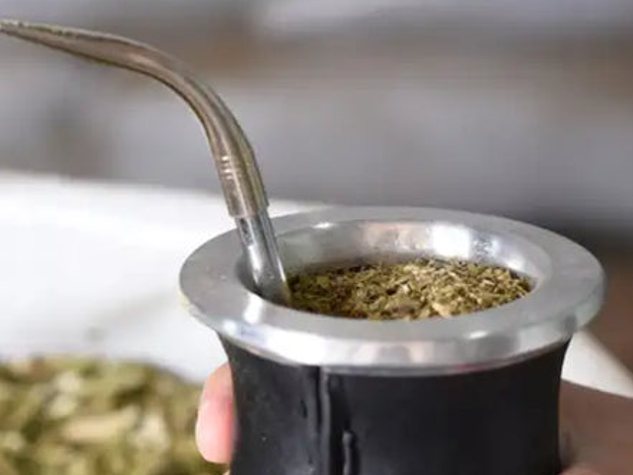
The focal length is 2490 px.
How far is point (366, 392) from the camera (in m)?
0.513
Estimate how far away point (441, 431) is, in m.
0.521
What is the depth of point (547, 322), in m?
0.505
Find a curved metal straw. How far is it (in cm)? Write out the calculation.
Position in the image: (216, 131)
Endpoints: (5, 17), (289, 302)
Size in the image = sqrt((289 - 5)**2 + (302 - 17)**2) = 402 px
Actual size ~ 8.9 cm
Distance = focal length * actual size / size in the image = 2490 * 8.9 / 402 = 55.1 cm
